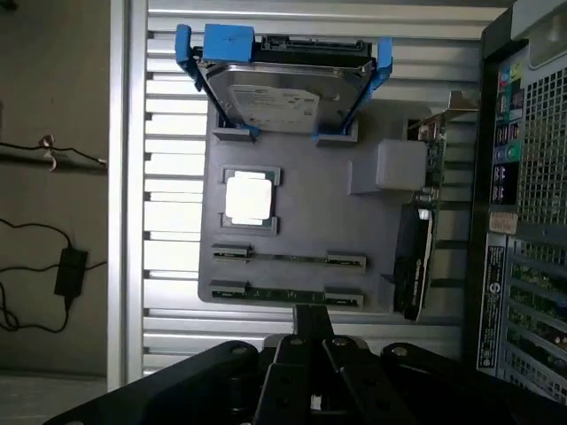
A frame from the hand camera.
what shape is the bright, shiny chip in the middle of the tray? roughly square
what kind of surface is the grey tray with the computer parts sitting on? it's on a shiny, ridged metal surface.
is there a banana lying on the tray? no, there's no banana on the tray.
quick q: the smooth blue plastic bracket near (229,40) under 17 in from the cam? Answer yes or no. yes
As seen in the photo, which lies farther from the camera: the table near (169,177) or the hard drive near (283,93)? the table
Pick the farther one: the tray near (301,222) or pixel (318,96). the tray near (301,222)
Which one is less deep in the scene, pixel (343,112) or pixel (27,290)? pixel (343,112)
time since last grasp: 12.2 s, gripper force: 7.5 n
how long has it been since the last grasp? 12.2 s
